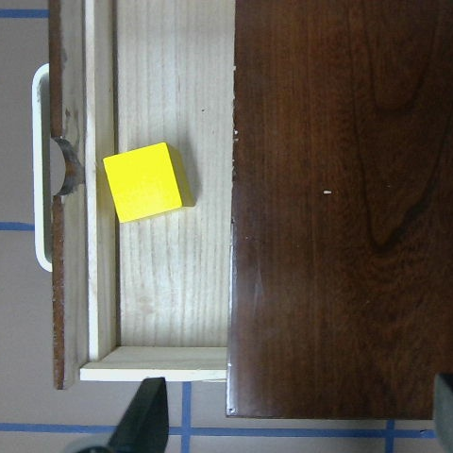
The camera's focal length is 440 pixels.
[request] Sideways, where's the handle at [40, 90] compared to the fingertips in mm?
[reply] left 190
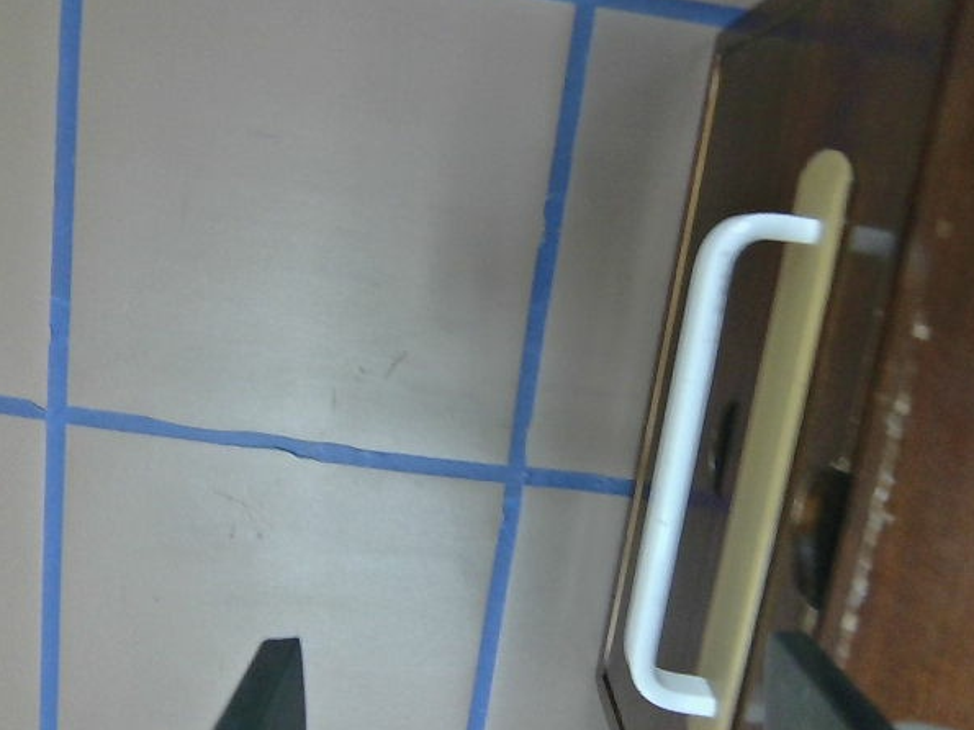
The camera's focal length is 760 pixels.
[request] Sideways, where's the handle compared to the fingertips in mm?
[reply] right 59
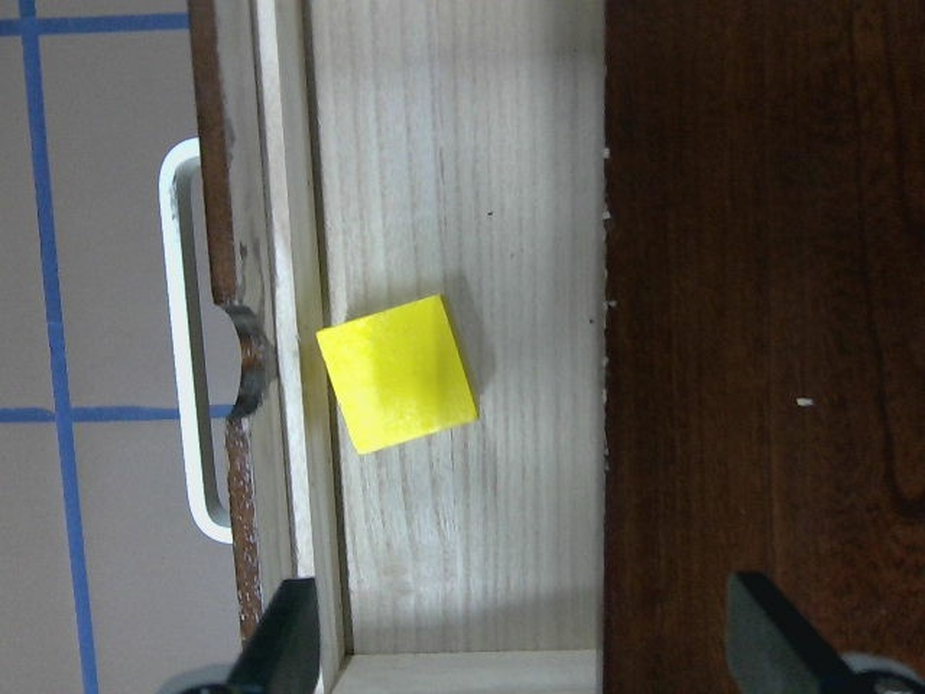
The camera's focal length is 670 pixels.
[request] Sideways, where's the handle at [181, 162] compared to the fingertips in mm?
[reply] left 124
